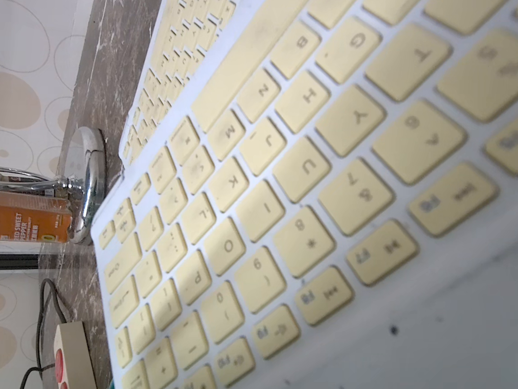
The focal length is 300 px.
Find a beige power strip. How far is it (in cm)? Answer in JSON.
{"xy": [75, 377], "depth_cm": 34.3}
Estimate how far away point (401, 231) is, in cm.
7.1
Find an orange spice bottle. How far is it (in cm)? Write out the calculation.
Position in the image: (3, 214)
Opposite edges: (14, 240), (17, 193)
Span in pixels = sqrt((17 - 14)**2 + (240 - 193)**2) = 47 px
Real span ~ 5.2 cm
Distance from the camera = focal length * real span / span in pixels = 300 * 5.2 / 47 = 33.2 cm
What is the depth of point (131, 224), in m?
0.146
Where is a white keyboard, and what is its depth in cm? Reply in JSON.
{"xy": [405, 109], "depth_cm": 7.3}
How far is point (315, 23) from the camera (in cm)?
9.6
